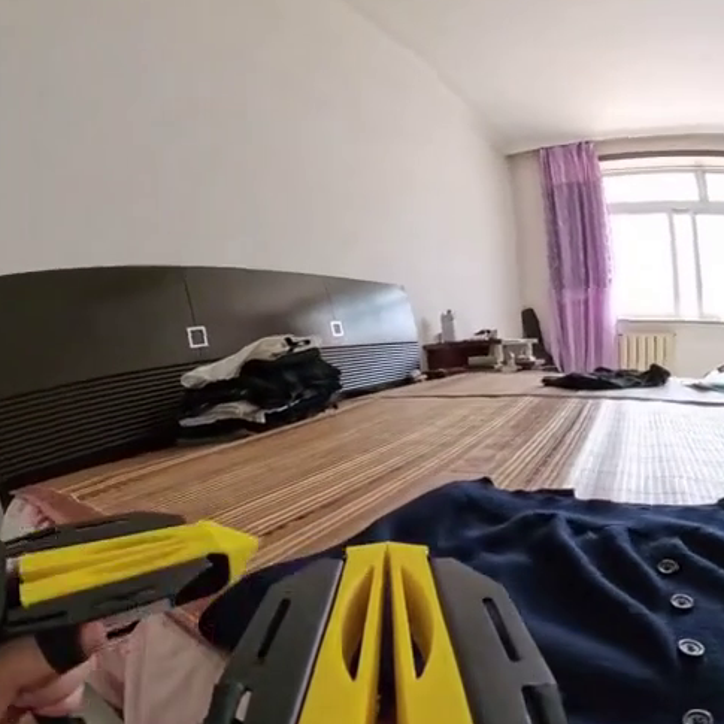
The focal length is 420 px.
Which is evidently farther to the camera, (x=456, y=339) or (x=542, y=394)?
(x=456, y=339)

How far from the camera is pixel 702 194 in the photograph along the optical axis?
362.7cm

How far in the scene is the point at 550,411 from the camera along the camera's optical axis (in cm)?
100.7

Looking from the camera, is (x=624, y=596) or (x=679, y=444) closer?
(x=624, y=596)

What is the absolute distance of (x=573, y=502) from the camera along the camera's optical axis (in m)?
0.40

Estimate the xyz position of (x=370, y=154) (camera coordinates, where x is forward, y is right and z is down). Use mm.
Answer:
(2683, 42, -1373)

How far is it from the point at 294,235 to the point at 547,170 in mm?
3624

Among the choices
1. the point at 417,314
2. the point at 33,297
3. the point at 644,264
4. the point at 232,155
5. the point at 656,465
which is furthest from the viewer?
the point at 644,264

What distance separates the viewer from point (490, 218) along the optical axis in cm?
409.9

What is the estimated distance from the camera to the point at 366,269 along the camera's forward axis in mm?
2573

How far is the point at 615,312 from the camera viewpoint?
4124 mm

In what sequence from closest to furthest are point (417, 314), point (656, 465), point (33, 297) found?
point (656, 465) < point (33, 297) < point (417, 314)

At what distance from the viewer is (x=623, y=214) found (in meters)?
4.15

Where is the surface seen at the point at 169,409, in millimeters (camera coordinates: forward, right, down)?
(1458, -706, 141)

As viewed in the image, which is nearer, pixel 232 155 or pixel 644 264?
pixel 232 155

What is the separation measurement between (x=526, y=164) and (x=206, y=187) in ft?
13.36

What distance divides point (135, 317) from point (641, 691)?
64.36 inches

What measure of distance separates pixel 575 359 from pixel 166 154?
13.644 feet

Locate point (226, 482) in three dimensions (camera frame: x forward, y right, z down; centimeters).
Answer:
(69.6, -24.3, 20.1)

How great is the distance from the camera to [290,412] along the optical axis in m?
1.29

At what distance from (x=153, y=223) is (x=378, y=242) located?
1454mm

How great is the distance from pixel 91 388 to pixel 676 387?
2.08 m

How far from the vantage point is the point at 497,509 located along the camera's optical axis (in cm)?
38.9
